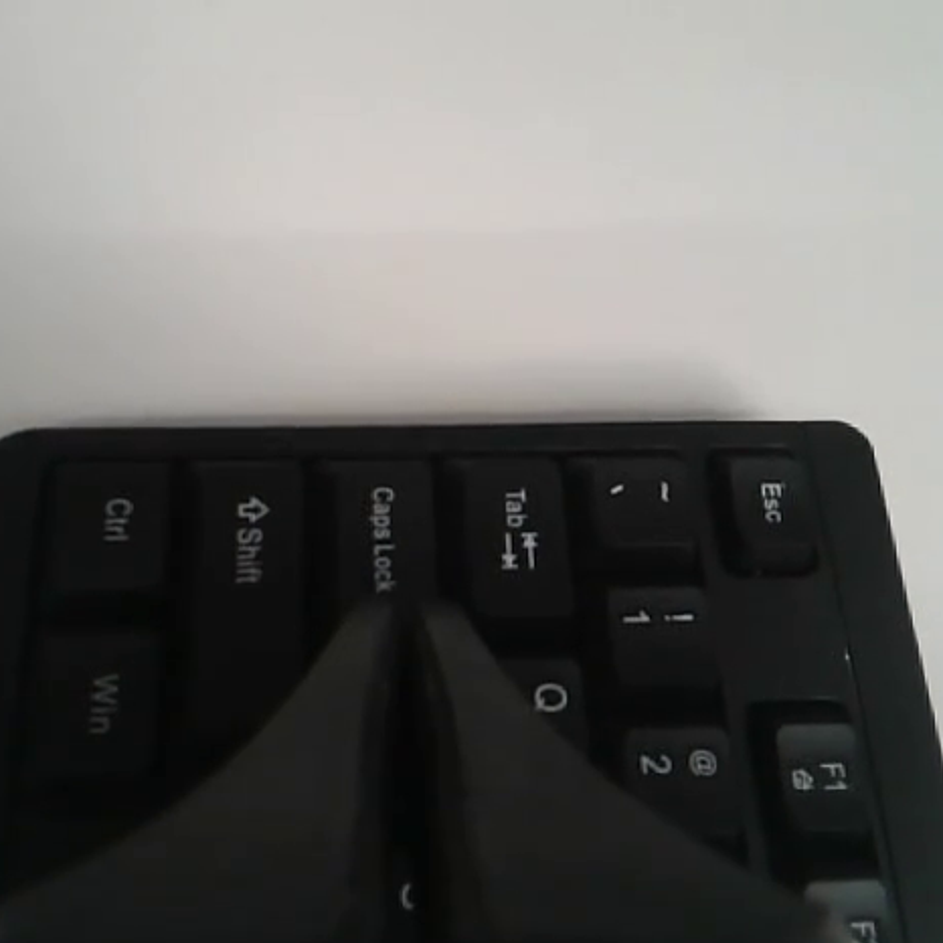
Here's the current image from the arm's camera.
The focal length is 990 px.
Align with the keyboard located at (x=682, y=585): left or right?
right

The key located at (x=106, y=541) left of the gripper?
Yes.

What's the depth of the key located at (x=106, y=541) in this frame (cm)?
14.0

